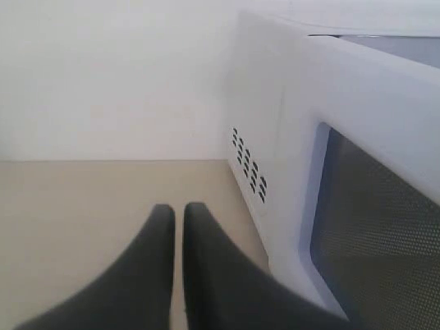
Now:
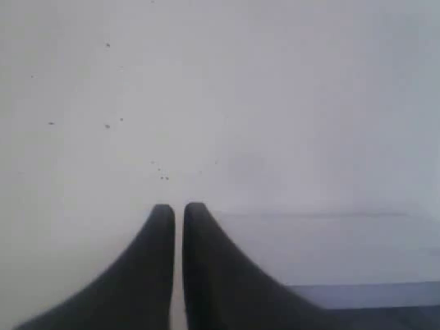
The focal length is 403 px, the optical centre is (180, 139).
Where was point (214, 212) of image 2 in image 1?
[252, 2]
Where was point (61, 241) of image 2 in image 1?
[70, 30]
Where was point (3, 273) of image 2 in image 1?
[7, 65]
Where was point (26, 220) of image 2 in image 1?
[26, 1]
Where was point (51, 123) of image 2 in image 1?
out of view
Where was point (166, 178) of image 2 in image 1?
out of view
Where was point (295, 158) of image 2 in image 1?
out of view
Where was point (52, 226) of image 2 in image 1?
[57, 11]
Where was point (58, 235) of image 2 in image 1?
[65, 22]
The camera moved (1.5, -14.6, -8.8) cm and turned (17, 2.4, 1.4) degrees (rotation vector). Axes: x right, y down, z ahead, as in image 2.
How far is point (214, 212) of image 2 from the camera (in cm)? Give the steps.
Match in image 1: (252, 2)
Lens distortion: small
With the camera's turn undone = (252, 2) rotated by (-17, -2.4, -1.4) degrees = (229, 126)
Parallax in y = 126 − 212 = -86 px
Pixels from centre = 126 − 139 = -13 px
Depth = (focal length × move down − pixels from centre × move ahead) ÷ parallax = (403 × (-14.6) − (-13) × (-8.8)) ÷ (-86) = (-5883.8 − 114.4) ÷ (-86) = -5998.2 ÷ (-86) = 69.7 cm
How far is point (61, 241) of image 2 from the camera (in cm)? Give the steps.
Match in image 1: (70, 30)
Lens distortion: small
With the camera's turn undone = (70, 30) rotated by (-17, -2.4, -1.4) degrees = (54, 154)
Parallax in y = 154 − 241 = -87 px
Pixels from centre = 154 − 139 = 15 px
Depth = (focal length × move down − pixels from centre × move ahead) ÷ parallax = (403 × (-14.6) − 15 × (-8.8)) ÷ (-87) = (-5883.8 − (-132)) ÷ (-87) = -5751.8 ÷ (-87) = 66.1 cm
